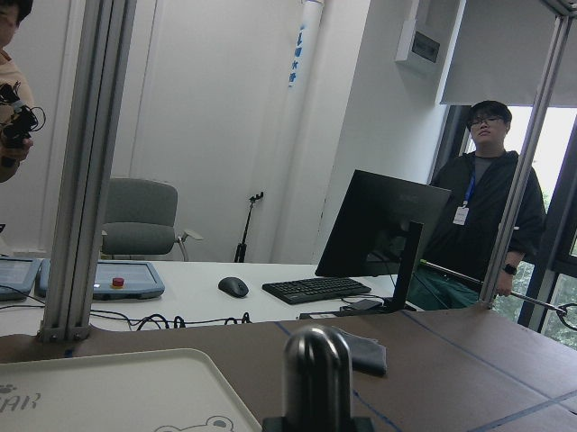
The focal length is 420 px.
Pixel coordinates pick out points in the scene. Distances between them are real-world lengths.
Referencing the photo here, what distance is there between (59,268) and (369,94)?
2256 millimetres

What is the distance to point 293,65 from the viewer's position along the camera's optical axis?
2687 millimetres

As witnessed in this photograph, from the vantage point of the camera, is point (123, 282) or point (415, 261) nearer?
point (123, 282)

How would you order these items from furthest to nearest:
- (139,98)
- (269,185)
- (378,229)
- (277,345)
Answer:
(269,185), (139,98), (378,229), (277,345)

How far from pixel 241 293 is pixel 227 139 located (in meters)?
1.77

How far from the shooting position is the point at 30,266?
108.9 cm

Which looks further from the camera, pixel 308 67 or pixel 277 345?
pixel 308 67

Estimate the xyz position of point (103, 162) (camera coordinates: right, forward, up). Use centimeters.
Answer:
(-27.0, 60.9, 8.1)

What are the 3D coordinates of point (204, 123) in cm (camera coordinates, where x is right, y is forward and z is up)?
(-55.1, 272.6, 61.6)

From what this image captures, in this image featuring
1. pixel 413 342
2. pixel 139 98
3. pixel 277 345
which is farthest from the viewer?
pixel 139 98

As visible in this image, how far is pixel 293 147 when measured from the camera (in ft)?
9.18

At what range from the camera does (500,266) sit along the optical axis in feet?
4.30

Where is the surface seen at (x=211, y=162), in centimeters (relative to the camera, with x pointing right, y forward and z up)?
(-52.2, 281.7, 37.7)

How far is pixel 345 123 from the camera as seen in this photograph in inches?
98.41

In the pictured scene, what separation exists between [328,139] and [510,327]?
162.7cm

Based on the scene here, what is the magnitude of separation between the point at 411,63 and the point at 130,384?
2554 millimetres

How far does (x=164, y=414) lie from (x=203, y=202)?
2396 millimetres

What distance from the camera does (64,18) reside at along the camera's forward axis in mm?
2184

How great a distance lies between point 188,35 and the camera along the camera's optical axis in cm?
254.2

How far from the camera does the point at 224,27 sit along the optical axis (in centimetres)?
264.2

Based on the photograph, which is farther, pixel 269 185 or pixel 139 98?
pixel 269 185

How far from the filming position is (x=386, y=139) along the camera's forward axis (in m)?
2.72

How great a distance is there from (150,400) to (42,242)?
219.7 cm
